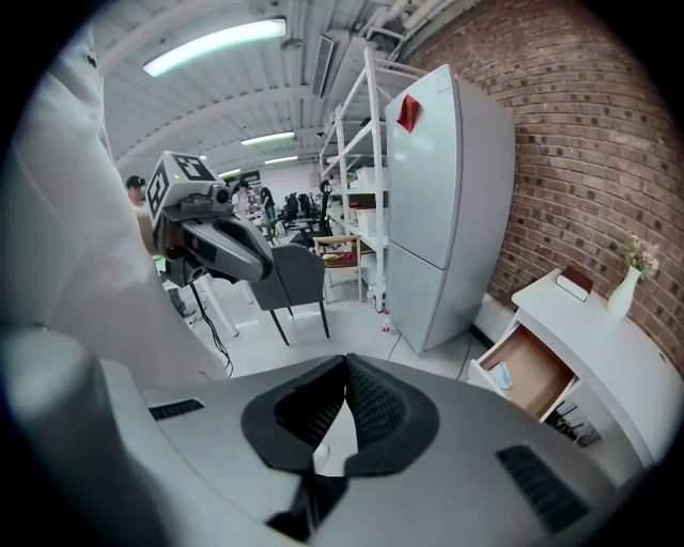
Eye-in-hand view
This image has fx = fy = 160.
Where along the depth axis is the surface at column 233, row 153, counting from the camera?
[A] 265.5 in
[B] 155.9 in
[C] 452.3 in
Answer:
B
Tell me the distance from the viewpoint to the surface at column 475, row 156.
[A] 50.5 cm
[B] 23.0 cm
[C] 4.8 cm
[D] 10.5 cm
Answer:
A
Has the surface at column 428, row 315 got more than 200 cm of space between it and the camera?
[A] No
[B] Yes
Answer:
A
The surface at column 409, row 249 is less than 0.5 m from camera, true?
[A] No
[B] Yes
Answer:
A
